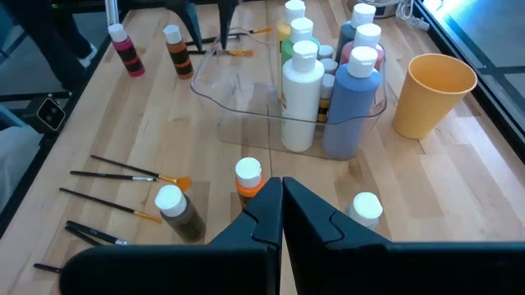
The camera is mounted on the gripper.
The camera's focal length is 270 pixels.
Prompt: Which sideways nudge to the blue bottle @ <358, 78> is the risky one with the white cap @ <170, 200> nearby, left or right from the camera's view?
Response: left

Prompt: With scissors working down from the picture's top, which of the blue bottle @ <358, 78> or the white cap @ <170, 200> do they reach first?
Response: the blue bottle

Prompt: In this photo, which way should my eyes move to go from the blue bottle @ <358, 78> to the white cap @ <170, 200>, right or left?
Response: left

